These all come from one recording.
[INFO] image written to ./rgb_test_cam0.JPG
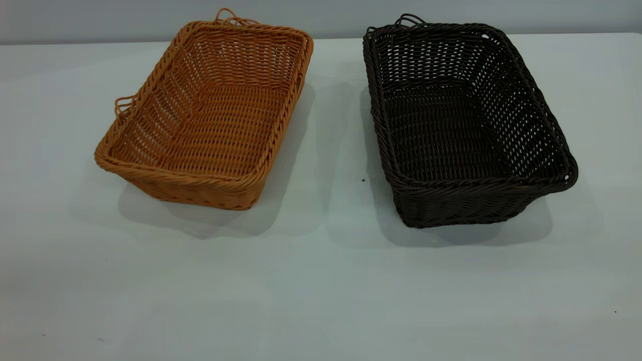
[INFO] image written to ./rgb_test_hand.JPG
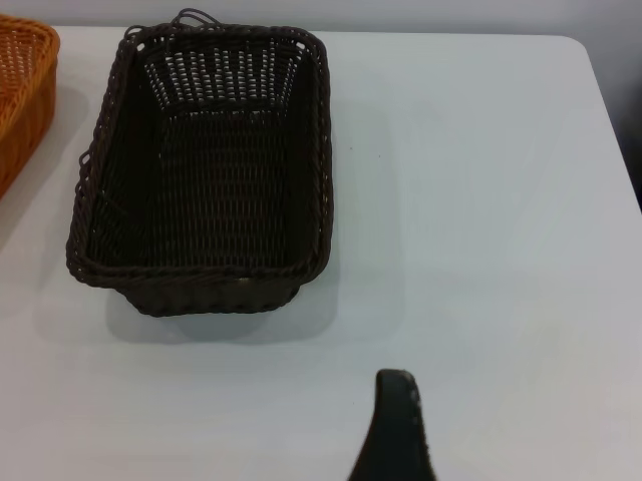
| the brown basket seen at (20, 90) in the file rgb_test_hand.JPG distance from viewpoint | 59 cm |
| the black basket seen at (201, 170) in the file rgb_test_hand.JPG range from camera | 63 cm |
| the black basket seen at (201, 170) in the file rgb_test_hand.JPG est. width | 21 cm |
